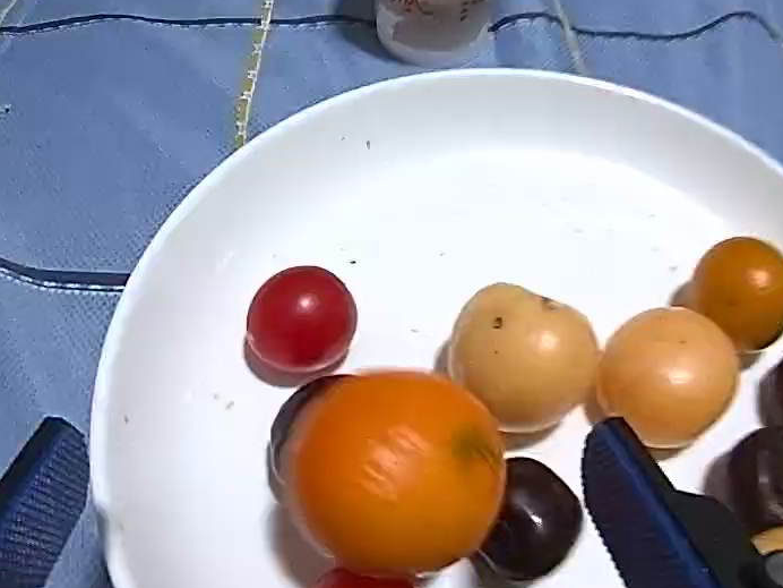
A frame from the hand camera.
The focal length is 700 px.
To crop the dark fruit at (534,533) out of this picture while leaving the orange at (396,460) in, which edge, left or right, should the crop come from?
Options: right | left
right
In a left-right mirrored copy of the photo, which side of the orange at (396,460) is the dark fruit at (534,533) on, left or right?
Options: left | right
left
